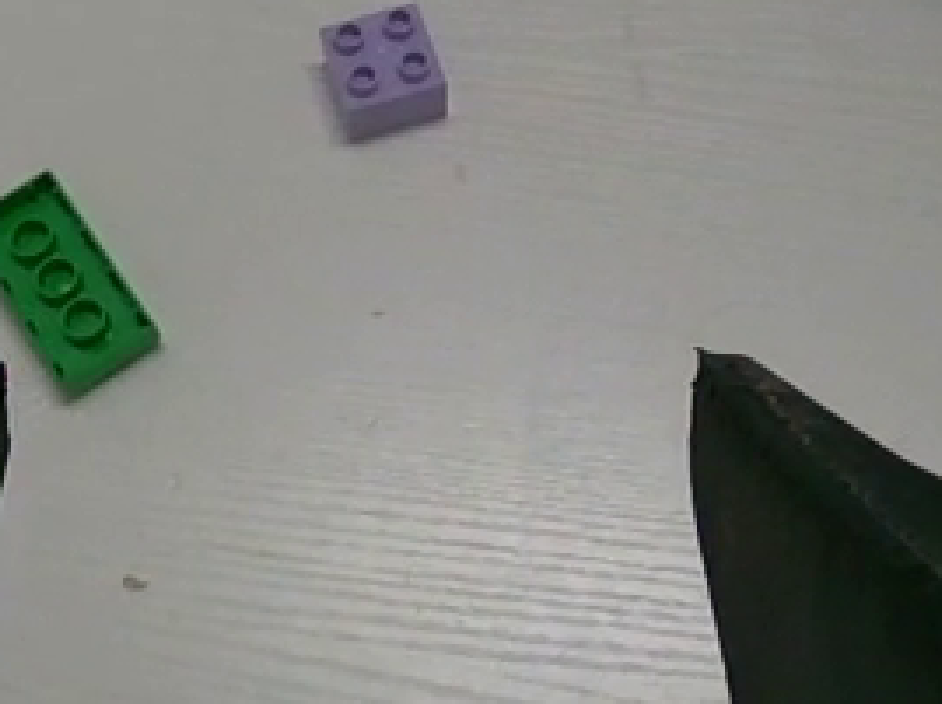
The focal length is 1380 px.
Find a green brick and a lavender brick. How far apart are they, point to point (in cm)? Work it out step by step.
Green brick: at (85, 320), depth ≈ 39.8 cm
Lavender brick: at (383, 71), depth ≈ 41.7 cm
Difference in the image plane ≈ 11.3 cm
Depth difference = 41.7 - 39.8 = 1.9 cm
Distance = √(difference in the image plane² + depth difference²) = √(11.3² + 1.9²) = 11.5 cm
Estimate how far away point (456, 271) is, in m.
0.407
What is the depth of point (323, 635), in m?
0.362
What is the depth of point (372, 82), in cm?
41.2
